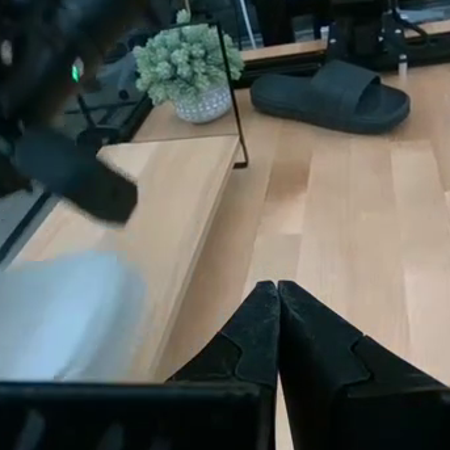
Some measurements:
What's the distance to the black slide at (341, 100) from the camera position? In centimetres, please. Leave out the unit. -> 54.9
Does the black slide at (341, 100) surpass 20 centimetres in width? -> Nope
